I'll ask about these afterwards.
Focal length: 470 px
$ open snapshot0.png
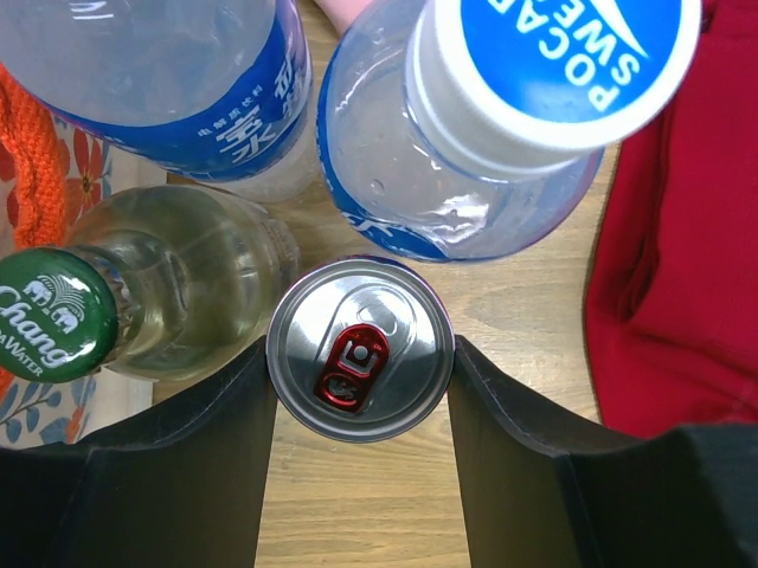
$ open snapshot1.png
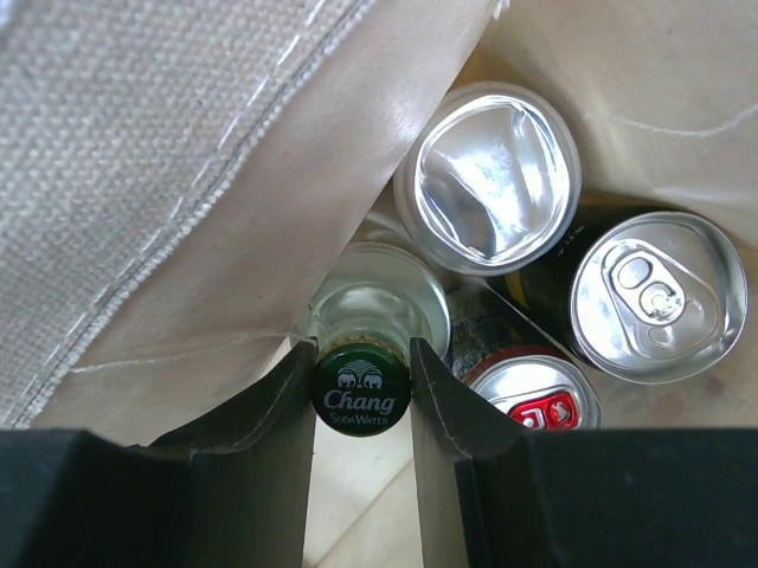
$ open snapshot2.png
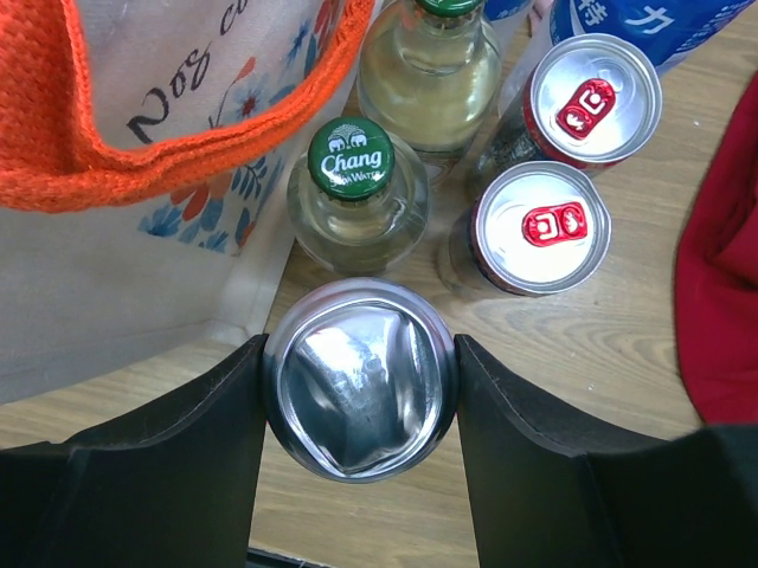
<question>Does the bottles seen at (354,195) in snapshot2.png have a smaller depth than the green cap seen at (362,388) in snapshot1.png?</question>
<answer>no</answer>
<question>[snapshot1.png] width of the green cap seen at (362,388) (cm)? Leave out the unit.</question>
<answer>2.6</answer>
